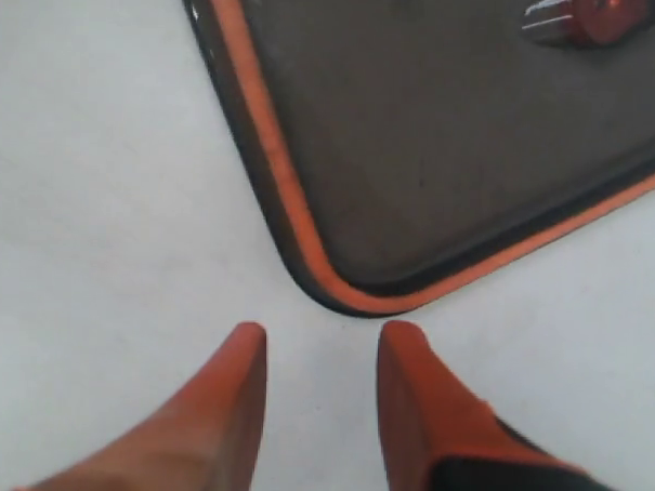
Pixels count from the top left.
Query: Can you tell how far the lid at pixel column 452, row 145 is from the camera? Answer in a sentence.
Result: The picture puts the lid at pixel column 452, row 145 at a depth of 18.4 centimeters.
Query: how far away is the lid at pixel column 452, row 145 from the surface at column 106, row 274
Answer in a sentence.
Result: The 3D distance between the surface at column 106, row 274 and the lid at pixel column 452, row 145 comes to 11.8 centimeters.
Query: Which object, the surface at column 354, row 209 or the surface at column 283, row 11, has more distance to the camera? Answer in a sentence.
Result: Measured from the camera, the farther of the surface at column 354, row 209 and the surface at column 283, row 11 is the surface at column 354, row 209.
Query: Which one is closer up, the surface at column 580, row 432 or the surface at column 421, row 315? Answer in a sentence.
Result: Of the surface at column 421, row 315 and the surface at column 580, row 432, the one nearer the lens is the surface at column 421, row 315.
Query: Ranking the surface at column 342, row 253 and the surface at column 514, row 477 by distance from the camera, which comes out farther? Answer in a sentence.
Result: Between the surface at column 514, row 477 and the surface at column 342, row 253, the one that lies farther from the camera is the surface at column 342, row 253.
Query: From the surface at column 354, row 209, how far is the surface at column 514, row 477? Answer in a sentence.
Result: The surface at column 354, row 209 and the surface at column 514, row 477 are 12.1 centimeters apart.
Query: Camera distance of the surface at column 106, row 274? Answer in a sentence.
Result: Looking through the camera, the surface at column 106, row 274 is about 15.2 centimeters away.
